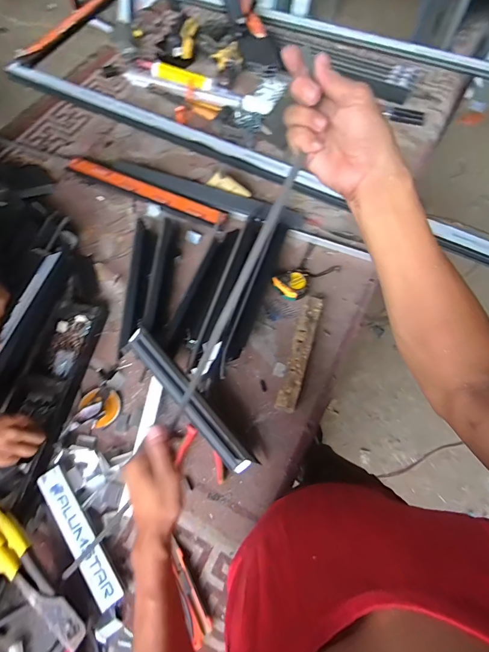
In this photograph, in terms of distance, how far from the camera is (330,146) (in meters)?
0.35

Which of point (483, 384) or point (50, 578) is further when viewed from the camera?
point (50, 578)

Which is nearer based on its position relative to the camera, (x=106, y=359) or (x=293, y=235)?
(x=106, y=359)

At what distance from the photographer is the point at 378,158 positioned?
32.3 centimetres

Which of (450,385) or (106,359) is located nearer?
(450,385)

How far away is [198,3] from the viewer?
4.041ft

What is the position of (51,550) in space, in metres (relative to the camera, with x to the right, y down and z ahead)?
(-0.328, 0.381, 0.592)

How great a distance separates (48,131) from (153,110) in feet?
1.01

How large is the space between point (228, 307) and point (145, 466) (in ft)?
1.39

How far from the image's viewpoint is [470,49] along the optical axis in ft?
6.32

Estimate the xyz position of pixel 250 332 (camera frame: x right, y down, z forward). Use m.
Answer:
(0.013, 0.015, 0.776)

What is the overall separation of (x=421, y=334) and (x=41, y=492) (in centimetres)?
65.8

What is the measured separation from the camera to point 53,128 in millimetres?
1015

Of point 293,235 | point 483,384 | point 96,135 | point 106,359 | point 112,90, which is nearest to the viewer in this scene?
point 483,384

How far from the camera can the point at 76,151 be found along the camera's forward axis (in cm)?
98.5

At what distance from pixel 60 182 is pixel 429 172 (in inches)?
75.00

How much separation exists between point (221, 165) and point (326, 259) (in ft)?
1.35

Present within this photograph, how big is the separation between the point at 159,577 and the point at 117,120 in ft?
3.71

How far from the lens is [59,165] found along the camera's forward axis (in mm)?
967

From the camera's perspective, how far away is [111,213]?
3.002ft

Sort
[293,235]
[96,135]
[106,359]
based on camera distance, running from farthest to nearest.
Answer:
[96,135] → [293,235] → [106,359]

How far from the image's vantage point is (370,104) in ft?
1.01

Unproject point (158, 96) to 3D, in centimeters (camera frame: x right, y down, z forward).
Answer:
(-25.3, -67.7, 102.9)
